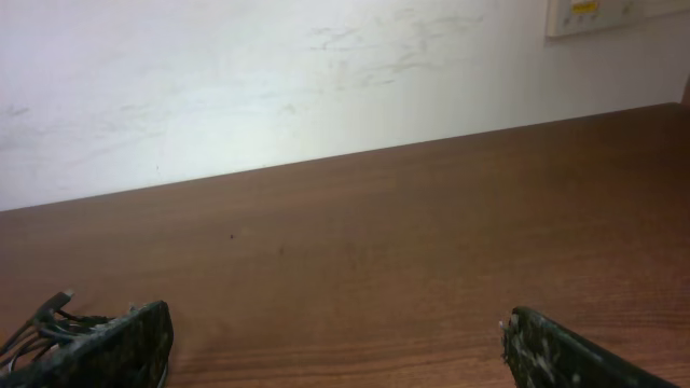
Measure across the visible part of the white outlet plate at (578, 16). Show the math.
Real size ≈ 14.3 cm
Opposite edges: (548, 18), (643, 18)
Size in the image = 643 − 548 = 95 px
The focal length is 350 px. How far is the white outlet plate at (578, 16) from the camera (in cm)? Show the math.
Distance = focal length × real size ÷ size in the image = 350 × 14.3 ÷ 95 = 52.7 cm
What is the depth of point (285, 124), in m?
0.602
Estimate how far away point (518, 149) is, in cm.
53.9
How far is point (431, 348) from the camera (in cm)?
27.3
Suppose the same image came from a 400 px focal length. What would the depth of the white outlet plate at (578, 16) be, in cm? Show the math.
Distance = focal length × real size ÷ size in the image = 400 × 14.3 ÷ 95 = 60.2 cm
